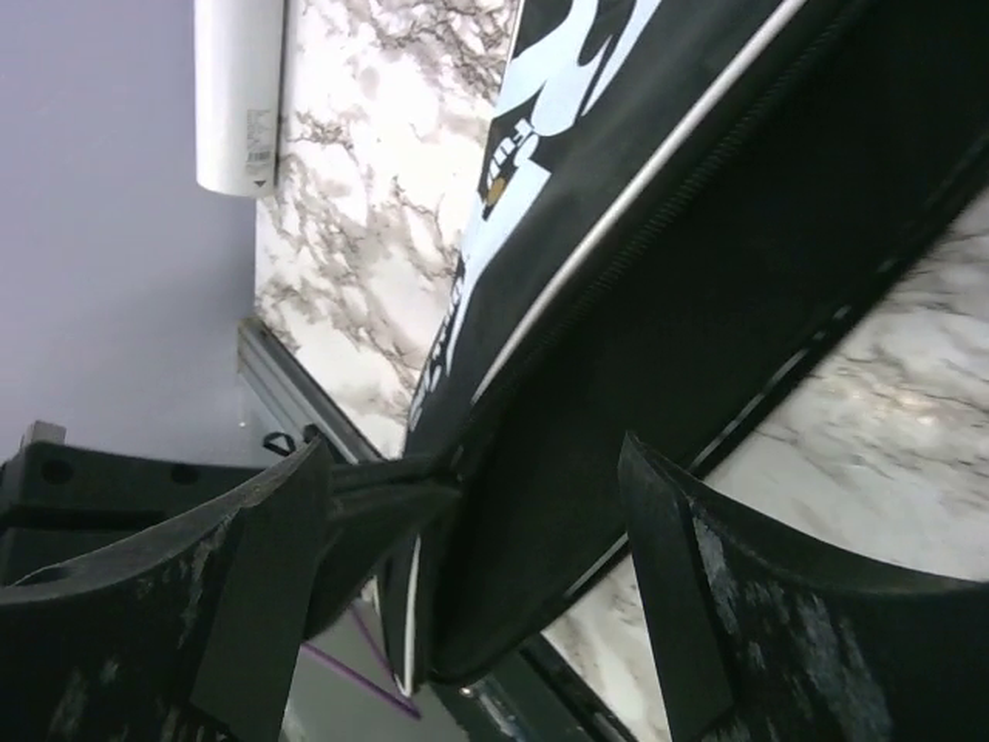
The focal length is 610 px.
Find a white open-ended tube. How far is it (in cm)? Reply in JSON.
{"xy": [238, 31], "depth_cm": 47.2}
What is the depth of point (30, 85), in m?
0.486
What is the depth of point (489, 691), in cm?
44.3
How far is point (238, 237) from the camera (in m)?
0.651
